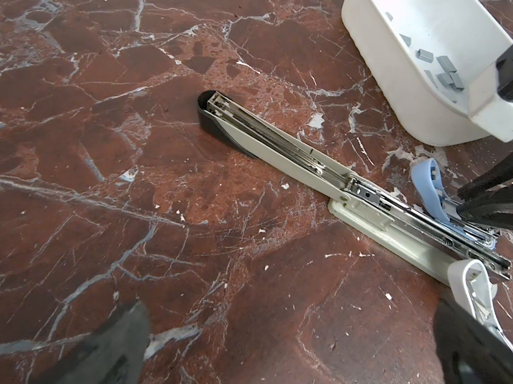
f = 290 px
For a person standing where the camera is and facing the same way, which hand, left or right, is nearer to the staples? Answer in JSON. Answer: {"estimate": "right"}
Where should a robot be, left or right of the staples, to push it away from the side edge of the picture it's nearest? Answer in JSON. Answer: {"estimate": "right"}
Would it be wrong to say the white tub located at 383,71 is in the right half of the picture? Answer in JSON. Answer: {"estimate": "no"}
If this photo were rotated a quarter turn anticlockwise, which part would the white tub located at 383,71 end up in, bottom or top? Answer in JSON. Answer: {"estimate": "top"}
